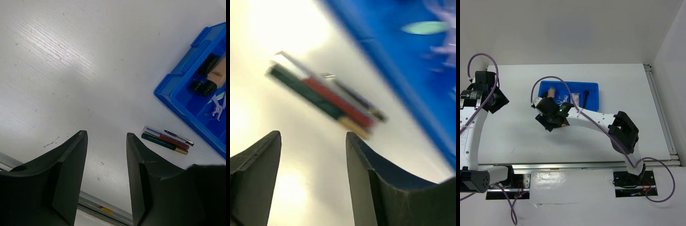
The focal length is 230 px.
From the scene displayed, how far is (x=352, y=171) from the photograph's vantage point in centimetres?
11.6

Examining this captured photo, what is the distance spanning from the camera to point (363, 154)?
104 millimetres

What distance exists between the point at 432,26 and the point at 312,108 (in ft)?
0.50

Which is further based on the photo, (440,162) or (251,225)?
(440,162)

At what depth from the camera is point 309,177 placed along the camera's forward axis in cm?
27.9

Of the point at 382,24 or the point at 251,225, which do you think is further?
the point at 382,24

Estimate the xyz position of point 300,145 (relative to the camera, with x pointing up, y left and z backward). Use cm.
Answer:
(-3.7, 4.9, -26.7)

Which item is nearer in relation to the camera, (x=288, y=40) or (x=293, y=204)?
(x=288, y=40)

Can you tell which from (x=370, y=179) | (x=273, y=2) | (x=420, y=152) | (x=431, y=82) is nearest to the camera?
(x=370, y=179)

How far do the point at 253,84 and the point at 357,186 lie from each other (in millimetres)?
187

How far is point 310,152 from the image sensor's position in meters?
0.27

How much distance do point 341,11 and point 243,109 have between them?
147mm

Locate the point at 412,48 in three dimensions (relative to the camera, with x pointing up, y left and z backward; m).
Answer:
(0.068, -0.073, -0.253)

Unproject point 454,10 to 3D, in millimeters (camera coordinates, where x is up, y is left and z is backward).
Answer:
(105, -114, -246)

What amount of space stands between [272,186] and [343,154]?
158 mm

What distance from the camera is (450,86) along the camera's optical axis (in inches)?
10.50

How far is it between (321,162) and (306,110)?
65 mm

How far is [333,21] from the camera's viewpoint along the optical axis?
0.24 meters

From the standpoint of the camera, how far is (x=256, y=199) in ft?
0.31

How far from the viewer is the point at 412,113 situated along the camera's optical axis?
0.903 ft

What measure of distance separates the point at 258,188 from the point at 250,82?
17.1 centimetres

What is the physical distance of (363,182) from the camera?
3.44 inches

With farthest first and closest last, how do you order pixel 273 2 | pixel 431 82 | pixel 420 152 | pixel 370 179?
1. pixel 420 152
2. pixel 431 82
3. pixel 273 2
4. pixel 370 179
